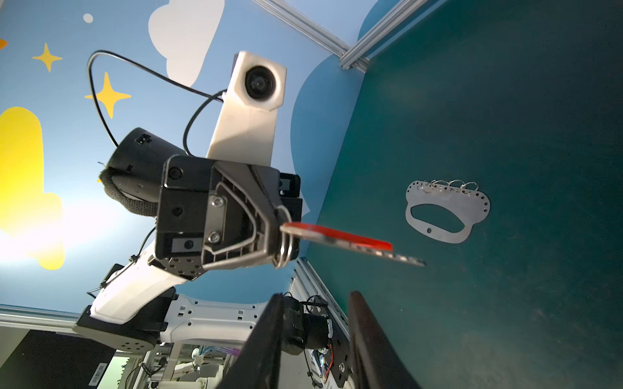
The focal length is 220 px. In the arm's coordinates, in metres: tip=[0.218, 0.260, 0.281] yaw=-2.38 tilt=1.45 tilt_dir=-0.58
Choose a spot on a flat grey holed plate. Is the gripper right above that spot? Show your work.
Flat grey holed plate: at (448, 208)
Where the gripper would land: (593, 366)
Offset right in the image ≈ -0.036 m
Offset up in the image ≈ 0.189 m
Image right, in the arm's axes = (cos(yaw), sin(yaw)) = (cos(-2.38), sin(-2.38)) = (-0.724, -0.690)
Image up, in the arm's axes = (-sin(yaw), cos(yaw)) = (0.690, -0.724)
Move = offset right · image right + offset up · image up = -0.036 · (-0.724, -0.690) + 0.189 · (0.690, -0.724) = (0.156, -0.112) m
Goal = tip + move = (0.218, 0.260) + (0.156, -0.112) = (0.374, 0.148) m
Distance to move = √(0.156² + (-0.112)²) = 0.192 m
Lined up (within 0.02 m)? 0.192 ≥ 0.02, so no
